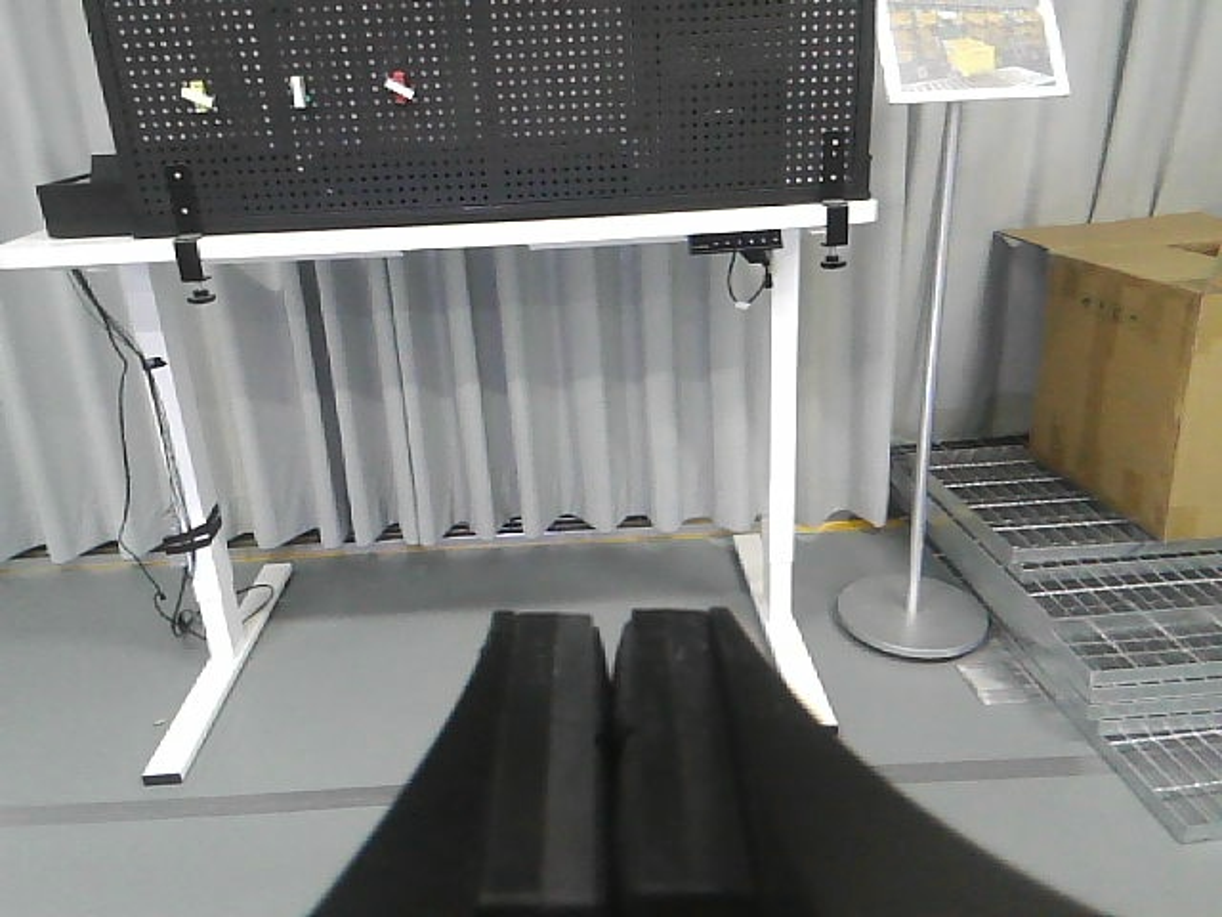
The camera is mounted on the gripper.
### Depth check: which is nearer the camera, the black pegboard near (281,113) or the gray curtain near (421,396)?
The black pegboard.

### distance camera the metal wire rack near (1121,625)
Approx. 1584 mm.

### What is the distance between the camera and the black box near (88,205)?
Approx. 1285 mm.

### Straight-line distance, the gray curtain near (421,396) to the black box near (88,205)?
Approx. 879 mm.

